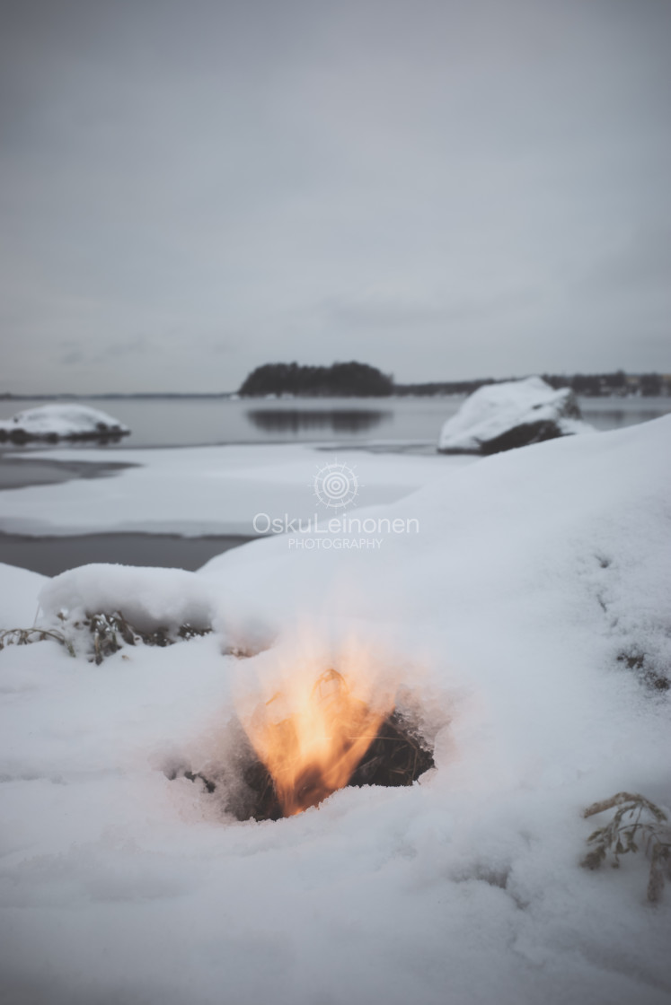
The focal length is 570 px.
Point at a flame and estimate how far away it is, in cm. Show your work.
Pixel: (315, 731)
Edge pixels: (275, 788), (366, 663)
Size in the image = √((366 - 275)² + (788 - 663)²) = 155 px
Real size ≈ 21.6 cm
Depth = focal length · real size / size in the image = 570 · 21.6 / 155 = 79.4 cm
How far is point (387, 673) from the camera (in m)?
0.835
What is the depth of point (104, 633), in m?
0.898
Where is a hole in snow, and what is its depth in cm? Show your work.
Pixel: (269, 798)
Edge pixels: (170, 778), (432, 752)
Size in the image = √((432 - 170)² + (778 - 752)²) = 263 px
Real size ≈ 35.7 cm
Depth = focal length · real size / size in the image = 570 · 35.7 / 263 = 77.4 cm
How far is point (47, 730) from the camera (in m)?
0.734
